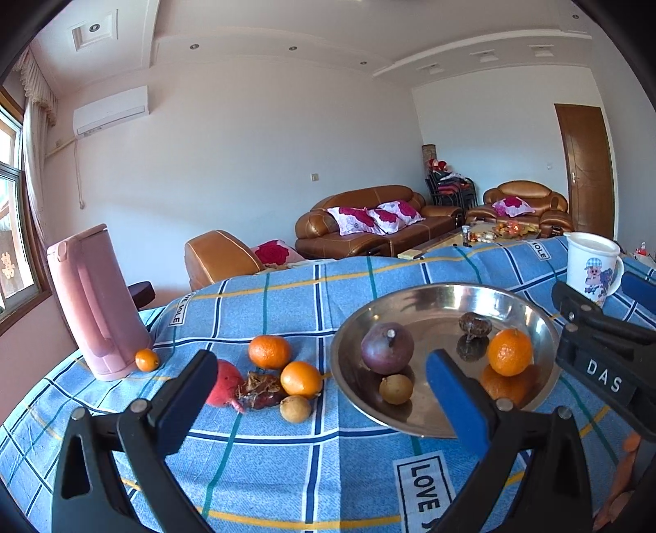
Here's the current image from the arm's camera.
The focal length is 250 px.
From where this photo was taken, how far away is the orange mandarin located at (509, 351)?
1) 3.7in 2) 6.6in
2
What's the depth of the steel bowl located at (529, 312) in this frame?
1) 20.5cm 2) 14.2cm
1
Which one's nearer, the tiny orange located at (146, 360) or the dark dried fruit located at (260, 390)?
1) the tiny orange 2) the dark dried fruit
2
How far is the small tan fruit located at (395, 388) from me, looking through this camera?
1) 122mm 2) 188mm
2
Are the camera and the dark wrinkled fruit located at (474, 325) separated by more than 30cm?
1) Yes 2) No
2
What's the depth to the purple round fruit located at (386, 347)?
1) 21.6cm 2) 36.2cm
1
